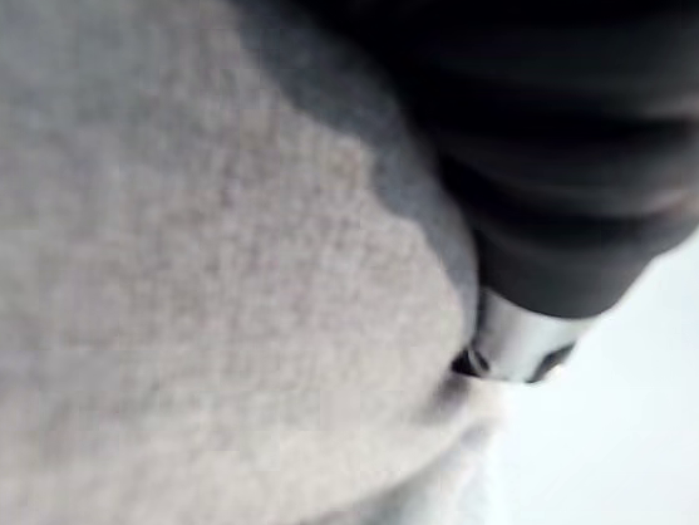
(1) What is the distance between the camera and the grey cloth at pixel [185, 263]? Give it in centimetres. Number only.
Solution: 5.4
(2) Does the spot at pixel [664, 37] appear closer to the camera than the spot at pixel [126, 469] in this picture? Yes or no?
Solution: Yes.
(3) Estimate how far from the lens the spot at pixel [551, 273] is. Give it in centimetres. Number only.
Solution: 7.4
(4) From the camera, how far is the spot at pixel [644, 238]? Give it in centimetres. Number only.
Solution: 7.1
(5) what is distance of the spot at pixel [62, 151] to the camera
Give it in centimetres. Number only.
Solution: 6.3
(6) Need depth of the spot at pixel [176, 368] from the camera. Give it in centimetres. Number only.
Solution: 5.7
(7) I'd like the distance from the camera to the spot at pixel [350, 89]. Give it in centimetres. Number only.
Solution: 5.8
